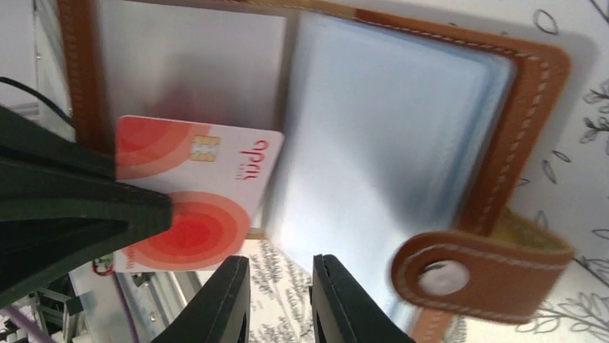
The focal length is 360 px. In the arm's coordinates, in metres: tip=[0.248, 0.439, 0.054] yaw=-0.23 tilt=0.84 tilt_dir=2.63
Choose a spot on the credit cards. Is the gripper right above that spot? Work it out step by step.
Credit cards: pixel (207, 185)
Going straight down, the gripper lands at: (360, 233)
Gap right in the image ~ -0.050 m
Gap up in the image ~ 0.011 m
Image right, in the arm's axes = (cos(yaw), sin(yaw)) = (cos(-0.23), sin(-0.23)) = (0.974, -0.228)
Image up, in the arm's axes = (-sin(yaw), cos(yaw)) = (0.228, 0.974)
Move = gap right * image right + gap up * image up = -0.050 * (0.974, -0.228) + 0.011 * (0.228, 0.974) = (-0.046, 0.022) m
Target = tip + move = (0.248, 0.439) + (-0.046, 0.022) = (0.202, 0.461) m
Length of the move = sqrt((-0.046)**2 + 0.022**2) = 0.051 m
Lined up (within 0.02 m)? 0.051 >= 0.02, so no
